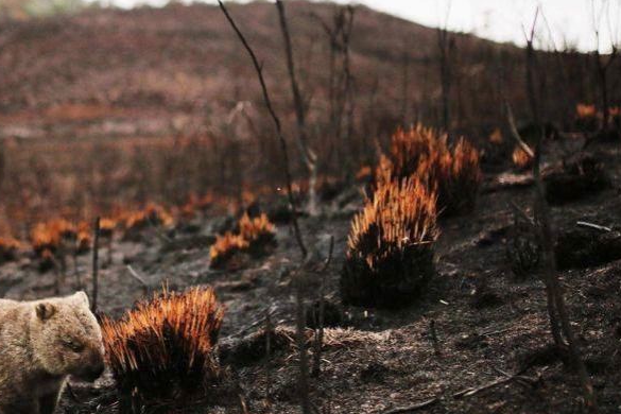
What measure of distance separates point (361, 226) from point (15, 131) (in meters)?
28.5

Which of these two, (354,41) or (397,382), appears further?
(354,41)

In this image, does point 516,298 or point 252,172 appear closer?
point 516,298

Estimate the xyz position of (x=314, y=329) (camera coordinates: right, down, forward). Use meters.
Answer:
(0.03, 0.77, 3.70)

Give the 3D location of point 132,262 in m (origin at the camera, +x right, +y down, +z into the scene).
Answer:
(-2.47, 0.77, 8.09)

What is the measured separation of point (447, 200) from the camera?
18.3 ft

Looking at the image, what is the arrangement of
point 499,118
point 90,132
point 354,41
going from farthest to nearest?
point 354,41 > point 90,132 > point 499,118

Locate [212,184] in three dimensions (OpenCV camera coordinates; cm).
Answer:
(-255, -59, 1539)

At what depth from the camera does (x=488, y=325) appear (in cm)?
349

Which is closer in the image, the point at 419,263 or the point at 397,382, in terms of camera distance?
the point at 397,382

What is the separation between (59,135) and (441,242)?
2711 cm

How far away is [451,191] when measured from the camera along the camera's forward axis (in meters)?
5.56

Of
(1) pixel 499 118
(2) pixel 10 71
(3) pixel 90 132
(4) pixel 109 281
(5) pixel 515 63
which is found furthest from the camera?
(2) pixel 10 71

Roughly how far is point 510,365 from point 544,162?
4577 mm

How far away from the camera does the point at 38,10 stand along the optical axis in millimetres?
70327

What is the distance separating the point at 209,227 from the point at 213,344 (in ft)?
19.7

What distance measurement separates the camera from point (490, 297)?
3.79 m

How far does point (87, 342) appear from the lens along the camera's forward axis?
3.15 metres

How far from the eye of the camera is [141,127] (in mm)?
30851

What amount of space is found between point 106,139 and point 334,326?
2682 cm

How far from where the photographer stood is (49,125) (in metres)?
29.7

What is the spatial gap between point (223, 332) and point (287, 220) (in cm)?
350

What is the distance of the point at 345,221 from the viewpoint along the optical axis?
6.78m
